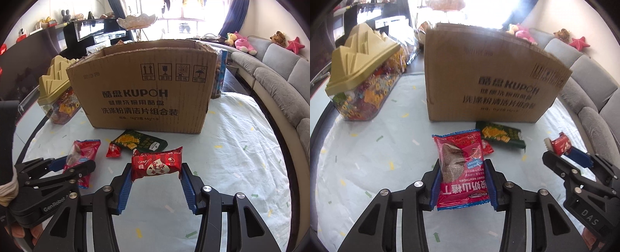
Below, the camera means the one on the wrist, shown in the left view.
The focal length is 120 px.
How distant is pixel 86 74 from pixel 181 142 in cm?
19.3

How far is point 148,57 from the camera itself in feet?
0.386

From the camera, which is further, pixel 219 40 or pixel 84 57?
pixel 219 40

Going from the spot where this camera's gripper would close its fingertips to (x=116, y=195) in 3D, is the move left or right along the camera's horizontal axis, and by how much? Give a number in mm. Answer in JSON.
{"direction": "left", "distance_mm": 27}

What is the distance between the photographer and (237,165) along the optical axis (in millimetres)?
162

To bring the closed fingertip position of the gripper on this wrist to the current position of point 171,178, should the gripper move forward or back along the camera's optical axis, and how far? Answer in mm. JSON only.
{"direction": "forward", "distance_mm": 35}

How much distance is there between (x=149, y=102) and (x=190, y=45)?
0.171 metres

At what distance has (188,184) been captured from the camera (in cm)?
8.0

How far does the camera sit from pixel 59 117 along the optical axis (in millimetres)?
257

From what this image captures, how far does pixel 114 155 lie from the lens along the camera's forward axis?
18.7 centimetres

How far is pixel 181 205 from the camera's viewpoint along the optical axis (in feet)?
0.448

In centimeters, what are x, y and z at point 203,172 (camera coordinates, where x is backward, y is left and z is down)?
(-16.5, -7.1, 5.9)

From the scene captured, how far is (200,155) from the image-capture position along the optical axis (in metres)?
0.185

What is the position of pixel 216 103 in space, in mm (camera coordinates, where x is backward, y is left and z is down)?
(-274, -154, -77)

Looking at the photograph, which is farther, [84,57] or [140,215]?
[84,57]

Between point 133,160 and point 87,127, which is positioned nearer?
point 133,160

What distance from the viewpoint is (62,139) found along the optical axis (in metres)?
0.233

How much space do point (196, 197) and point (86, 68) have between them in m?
0.198

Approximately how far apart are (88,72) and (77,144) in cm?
11.4

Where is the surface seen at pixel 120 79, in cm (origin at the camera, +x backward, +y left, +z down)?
(-14.5, 4.9, -7.3)

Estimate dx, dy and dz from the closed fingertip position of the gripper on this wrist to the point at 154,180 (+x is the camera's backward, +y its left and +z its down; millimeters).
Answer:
(-35, 4, 31)

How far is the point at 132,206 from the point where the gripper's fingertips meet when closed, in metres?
0.073

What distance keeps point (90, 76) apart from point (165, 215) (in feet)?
0.725

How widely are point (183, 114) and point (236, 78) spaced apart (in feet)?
5.458

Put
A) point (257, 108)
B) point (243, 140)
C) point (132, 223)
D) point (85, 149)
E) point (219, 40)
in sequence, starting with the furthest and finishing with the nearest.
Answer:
point (219, 40) → point (257, 108) → point (243, 140) → point (85, 149) → point (132, 223)

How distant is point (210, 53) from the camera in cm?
10.2

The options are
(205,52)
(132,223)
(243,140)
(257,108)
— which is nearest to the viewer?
(205,52)
